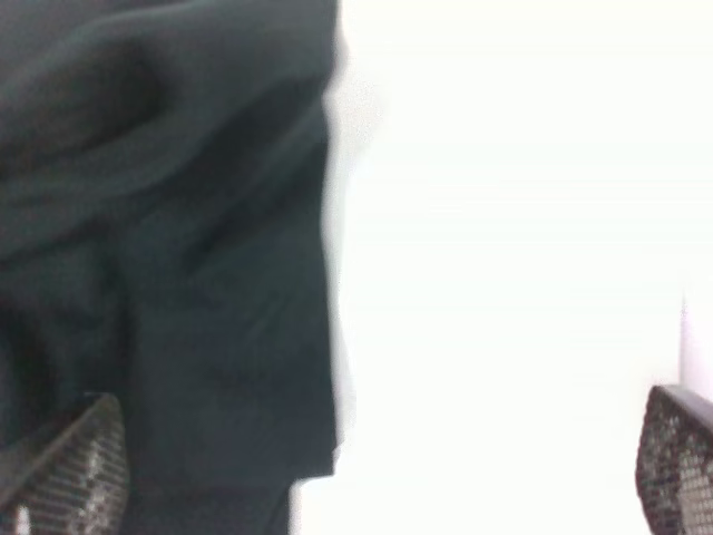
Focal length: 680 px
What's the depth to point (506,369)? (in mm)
Roughly 328 mm from the viewpoint.
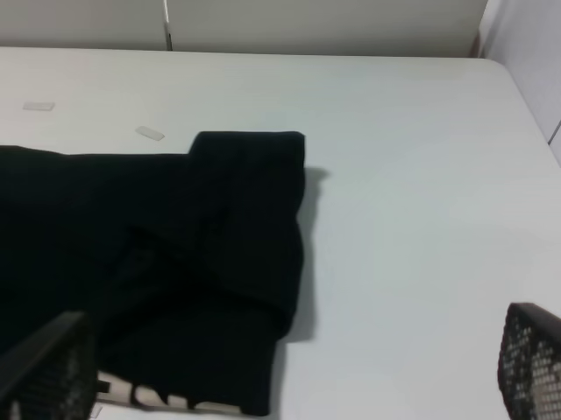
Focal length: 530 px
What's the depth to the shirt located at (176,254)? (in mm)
Roughly 452 mm from the viewpoint.
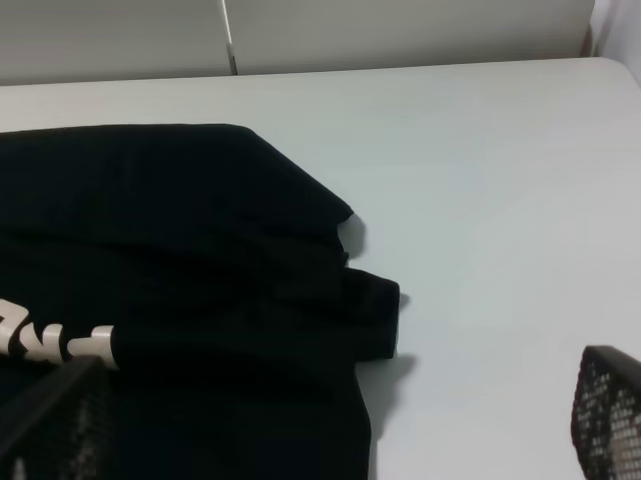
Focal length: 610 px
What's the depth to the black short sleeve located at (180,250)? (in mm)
Roughly 469 mm from the viewpoint.
